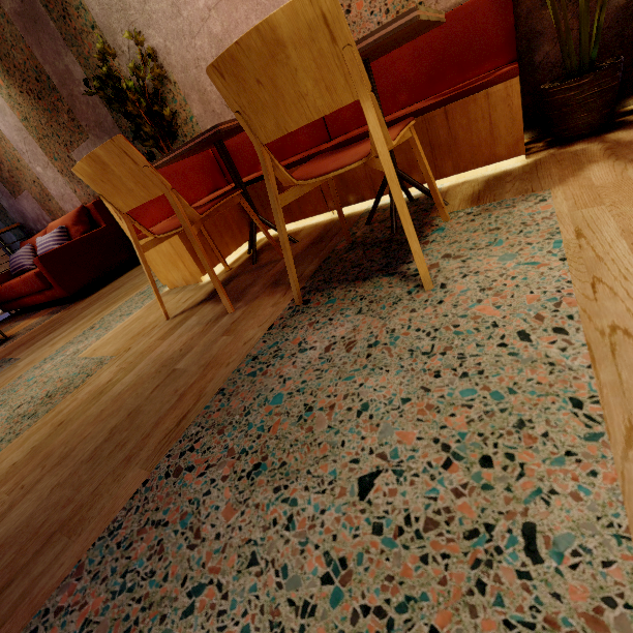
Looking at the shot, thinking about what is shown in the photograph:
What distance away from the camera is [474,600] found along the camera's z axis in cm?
44

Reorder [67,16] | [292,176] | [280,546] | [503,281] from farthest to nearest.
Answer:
[67,16] > [292,176] > [503,281] > [280,546]

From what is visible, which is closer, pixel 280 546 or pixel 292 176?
pixel 280 546

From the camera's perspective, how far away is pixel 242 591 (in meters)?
0.57

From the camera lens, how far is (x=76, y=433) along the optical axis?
4.13 feet

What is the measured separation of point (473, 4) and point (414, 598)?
2.54 m

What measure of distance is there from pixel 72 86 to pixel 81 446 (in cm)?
383

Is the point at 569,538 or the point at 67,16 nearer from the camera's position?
the point at 569,538

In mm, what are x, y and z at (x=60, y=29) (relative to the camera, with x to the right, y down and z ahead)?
(-2294, -2573, 2997)

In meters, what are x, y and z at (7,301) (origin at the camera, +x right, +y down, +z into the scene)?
(-4.32, -0.21, 4.66)

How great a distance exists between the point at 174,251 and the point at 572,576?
2.40m

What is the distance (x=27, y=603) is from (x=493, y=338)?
3.98ft

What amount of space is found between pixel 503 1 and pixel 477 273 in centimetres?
169

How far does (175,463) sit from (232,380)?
31 cm

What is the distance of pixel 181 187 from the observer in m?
2.69

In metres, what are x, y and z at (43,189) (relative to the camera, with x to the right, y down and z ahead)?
(-3.74, -1.74, 4.57)

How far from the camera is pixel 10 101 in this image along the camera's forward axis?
12.5 feet

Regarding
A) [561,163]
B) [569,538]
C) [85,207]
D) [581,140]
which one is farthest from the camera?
[85,207]

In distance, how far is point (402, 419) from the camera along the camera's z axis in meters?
0.73

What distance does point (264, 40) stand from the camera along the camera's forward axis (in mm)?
885

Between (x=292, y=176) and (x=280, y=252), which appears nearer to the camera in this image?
(x=292, y=176)

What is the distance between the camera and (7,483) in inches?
45.7

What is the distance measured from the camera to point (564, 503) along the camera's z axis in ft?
1.61
